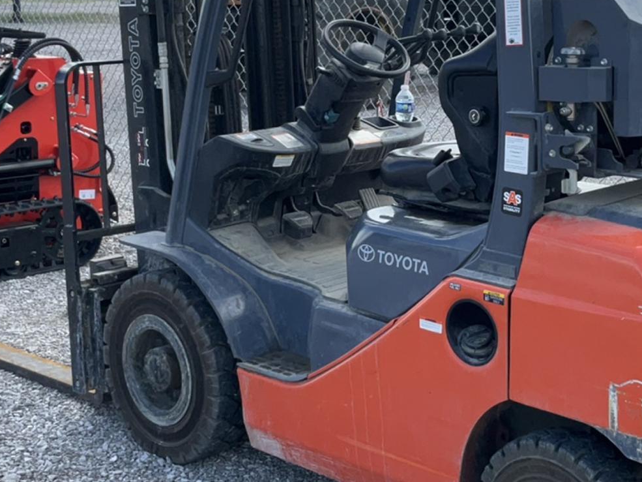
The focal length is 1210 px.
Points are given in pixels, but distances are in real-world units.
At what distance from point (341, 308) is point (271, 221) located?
0.89 meters

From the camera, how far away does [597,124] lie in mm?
3274

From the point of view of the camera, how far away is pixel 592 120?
128 inches

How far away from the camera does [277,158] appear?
4.50 m

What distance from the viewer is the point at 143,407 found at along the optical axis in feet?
16.1

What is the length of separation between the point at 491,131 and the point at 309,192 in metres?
1.46

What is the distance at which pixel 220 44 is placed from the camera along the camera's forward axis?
457 centimetres

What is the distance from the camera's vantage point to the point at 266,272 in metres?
4.50

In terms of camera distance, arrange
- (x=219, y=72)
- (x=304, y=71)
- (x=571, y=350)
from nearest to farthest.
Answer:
(x=571, y=350), (x=219, y=72), (x=304, y=71)

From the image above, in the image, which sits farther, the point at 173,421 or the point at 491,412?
the point at 173,421

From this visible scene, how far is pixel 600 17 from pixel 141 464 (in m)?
2.68

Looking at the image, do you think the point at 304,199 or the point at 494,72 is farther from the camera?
the point at 304,199

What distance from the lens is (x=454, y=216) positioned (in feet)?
12.6

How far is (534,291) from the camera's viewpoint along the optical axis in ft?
10.9

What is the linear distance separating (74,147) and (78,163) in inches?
4.4

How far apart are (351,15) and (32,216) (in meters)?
5.55

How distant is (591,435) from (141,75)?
2687 millimetres

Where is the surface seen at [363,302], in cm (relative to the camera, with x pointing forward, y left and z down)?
(397, -14, 20)

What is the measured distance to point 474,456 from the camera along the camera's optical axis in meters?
3.70

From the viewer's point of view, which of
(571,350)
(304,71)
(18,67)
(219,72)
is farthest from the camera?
(18,67)

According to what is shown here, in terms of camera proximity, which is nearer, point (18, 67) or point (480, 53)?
point (480, 53)

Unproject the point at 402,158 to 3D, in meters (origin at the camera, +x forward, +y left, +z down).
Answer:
(4.05, -0.27, -0.28)

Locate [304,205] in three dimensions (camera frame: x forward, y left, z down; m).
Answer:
(4.97, 0.07, -0.15)
